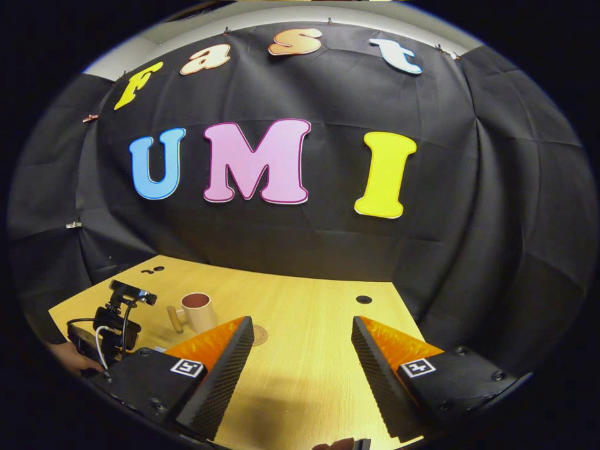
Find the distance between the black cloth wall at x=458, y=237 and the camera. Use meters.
0.605 meters

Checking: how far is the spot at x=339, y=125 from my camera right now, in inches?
21.3 inches

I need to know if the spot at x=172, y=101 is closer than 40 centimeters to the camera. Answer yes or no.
no

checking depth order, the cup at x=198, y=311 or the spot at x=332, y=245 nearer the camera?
the cup at x=198, y=311

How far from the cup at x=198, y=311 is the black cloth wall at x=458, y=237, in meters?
0.894 meters

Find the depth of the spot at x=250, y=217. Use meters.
0.675 meters

